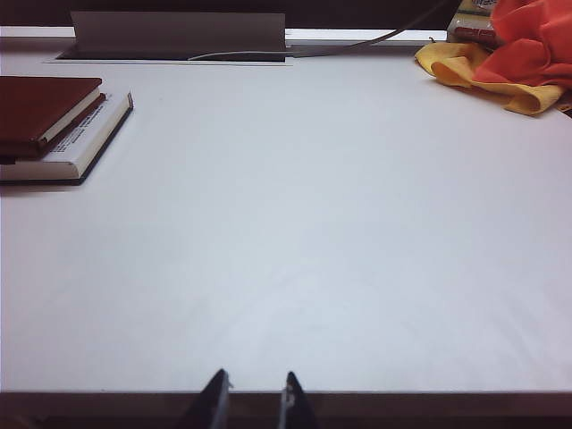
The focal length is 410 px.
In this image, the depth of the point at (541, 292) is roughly 267 mm.
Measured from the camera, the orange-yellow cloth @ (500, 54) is 555 mm away.
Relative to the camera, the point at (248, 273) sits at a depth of 278 mm.
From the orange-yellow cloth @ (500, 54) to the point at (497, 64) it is 15 mm.
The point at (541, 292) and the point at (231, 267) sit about 206 mm from each other.
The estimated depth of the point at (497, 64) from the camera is 553 mm.
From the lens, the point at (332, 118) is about 482 mm away.
